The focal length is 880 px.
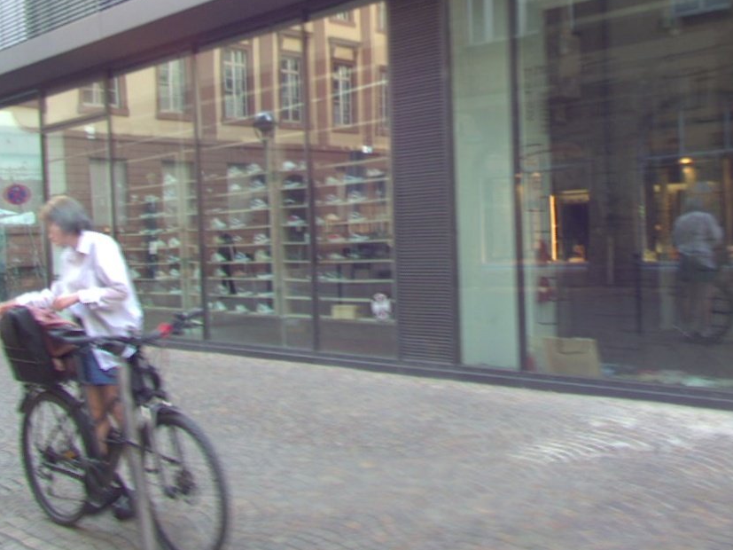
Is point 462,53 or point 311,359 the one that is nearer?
point 462,53

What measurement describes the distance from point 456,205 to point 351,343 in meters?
3.50

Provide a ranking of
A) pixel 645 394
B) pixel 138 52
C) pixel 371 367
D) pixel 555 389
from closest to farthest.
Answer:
pixel 645 394 → pixel 555 389 → pixel 371 367 → pixel 138 52

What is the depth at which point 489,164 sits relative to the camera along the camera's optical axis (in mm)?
8194

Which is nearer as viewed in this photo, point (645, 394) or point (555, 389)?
point (645, 394)

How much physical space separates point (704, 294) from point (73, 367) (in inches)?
356

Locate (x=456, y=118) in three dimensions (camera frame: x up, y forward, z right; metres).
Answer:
(1.41, 8.13, 0.84)

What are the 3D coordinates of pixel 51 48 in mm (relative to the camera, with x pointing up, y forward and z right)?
(2878, 11604, -4084)

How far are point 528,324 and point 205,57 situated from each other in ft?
19.3

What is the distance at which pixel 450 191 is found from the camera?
807cm

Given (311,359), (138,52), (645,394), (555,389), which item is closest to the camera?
(645,394)

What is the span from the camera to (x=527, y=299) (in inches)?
296

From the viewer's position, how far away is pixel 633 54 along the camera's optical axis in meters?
11.9

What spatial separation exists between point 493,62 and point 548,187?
1229mm

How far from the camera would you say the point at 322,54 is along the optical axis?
9.88 m

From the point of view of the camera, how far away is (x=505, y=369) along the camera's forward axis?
810 centimetres

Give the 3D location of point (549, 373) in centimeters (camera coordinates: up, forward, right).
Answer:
(-81, 746, 155)

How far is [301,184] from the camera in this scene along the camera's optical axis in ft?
32.3

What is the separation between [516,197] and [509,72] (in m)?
1.20

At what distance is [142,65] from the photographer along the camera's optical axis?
41.2 feet

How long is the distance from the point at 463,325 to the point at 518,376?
2.54ft

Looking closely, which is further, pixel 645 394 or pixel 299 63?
pixel 299 63

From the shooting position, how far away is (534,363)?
7680 millimetres
